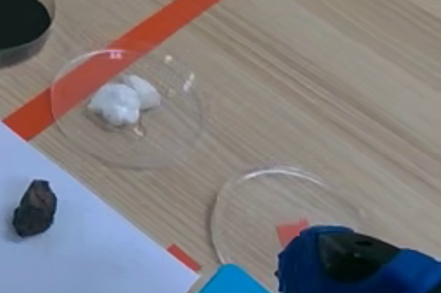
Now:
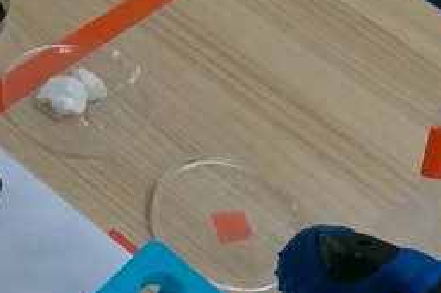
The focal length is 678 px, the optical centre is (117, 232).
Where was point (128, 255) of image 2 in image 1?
[192, 275]
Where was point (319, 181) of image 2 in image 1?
[386, 187]
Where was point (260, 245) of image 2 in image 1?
hidden
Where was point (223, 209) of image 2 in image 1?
[287, 221]
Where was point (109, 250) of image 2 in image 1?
[170, 268]
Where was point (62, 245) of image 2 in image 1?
[122, 264]
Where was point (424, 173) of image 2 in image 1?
out of view
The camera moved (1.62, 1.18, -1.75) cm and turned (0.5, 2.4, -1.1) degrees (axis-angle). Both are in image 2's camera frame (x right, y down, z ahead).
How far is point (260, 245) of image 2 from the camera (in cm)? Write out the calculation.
Match in image 1: hidden, so can't triangulate
Depth ≈ 38.4 cm
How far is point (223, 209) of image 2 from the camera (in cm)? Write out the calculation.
Match in image 1: (287, 221)
Lens distortion: small
Corrected for the turn = (287, 221) rotated by (-0.5, -2.4, 1.1) degrees = (257, 230)
Disparity in x = 257 - 223 = 34 px
Pixels from centre = 257 - 117 = 140 px
Depth = (focal length * move right - pixels from centre * move ahead) / disparity = (678 * 1.62 - 140 * (-1.75)) / 34 = (1098.36 - (-245)) / 34 = 1343.36 / 34 = 39.5 cm
